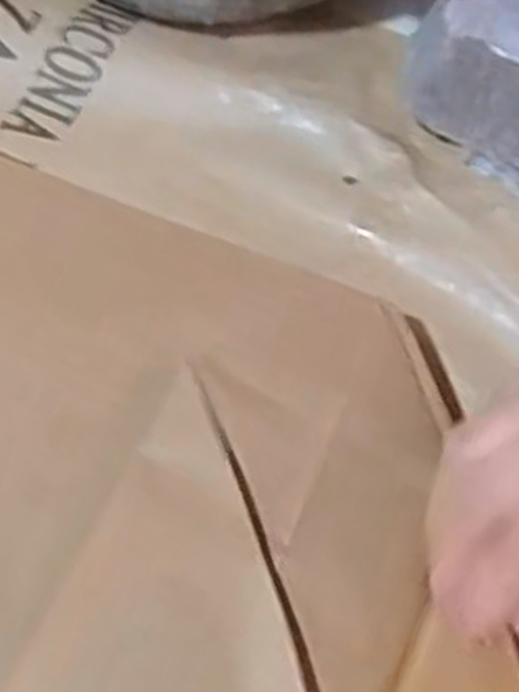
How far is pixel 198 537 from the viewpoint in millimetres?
326

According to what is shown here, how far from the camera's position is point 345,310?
37.7cm

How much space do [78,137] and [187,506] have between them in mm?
197

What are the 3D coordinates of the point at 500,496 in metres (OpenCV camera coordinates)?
(0.066, 0.041, 0.305)

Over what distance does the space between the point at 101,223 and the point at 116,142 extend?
0.255ft

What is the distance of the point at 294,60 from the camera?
1.547ft

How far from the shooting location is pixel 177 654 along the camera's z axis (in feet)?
1.020

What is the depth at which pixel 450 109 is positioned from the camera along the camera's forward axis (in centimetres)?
43.3

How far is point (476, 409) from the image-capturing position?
15.80 inches

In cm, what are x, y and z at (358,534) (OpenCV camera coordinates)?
(3.0, 5.7, 33.9)

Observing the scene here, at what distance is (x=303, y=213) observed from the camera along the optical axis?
0.442 m

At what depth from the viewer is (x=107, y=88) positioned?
0.468m

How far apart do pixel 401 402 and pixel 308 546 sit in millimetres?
59

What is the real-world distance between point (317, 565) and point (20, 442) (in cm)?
10.0

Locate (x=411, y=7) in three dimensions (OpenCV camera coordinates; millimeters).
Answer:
(70, -157, 491)

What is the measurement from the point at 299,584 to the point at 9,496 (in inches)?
3.64

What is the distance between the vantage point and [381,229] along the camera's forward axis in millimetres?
439
